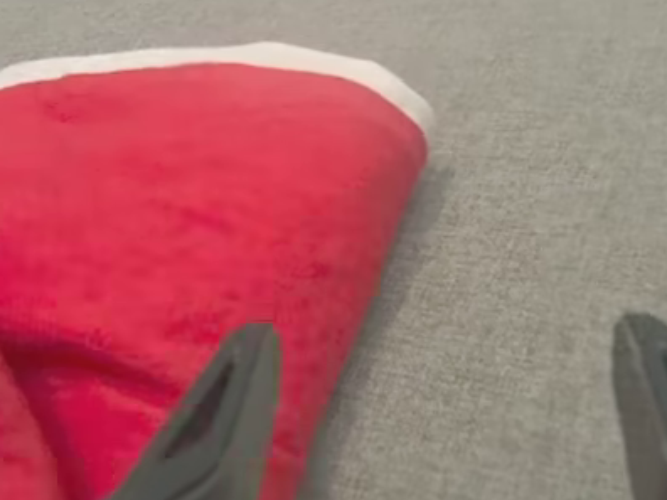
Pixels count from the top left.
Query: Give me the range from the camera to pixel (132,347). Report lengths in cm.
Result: 13.8
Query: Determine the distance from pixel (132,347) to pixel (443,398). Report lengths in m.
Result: 0.054
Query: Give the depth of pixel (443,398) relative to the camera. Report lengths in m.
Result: 0.149
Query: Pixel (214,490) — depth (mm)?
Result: 81
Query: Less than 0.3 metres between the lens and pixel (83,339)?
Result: yes
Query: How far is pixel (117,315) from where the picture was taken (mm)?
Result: 142
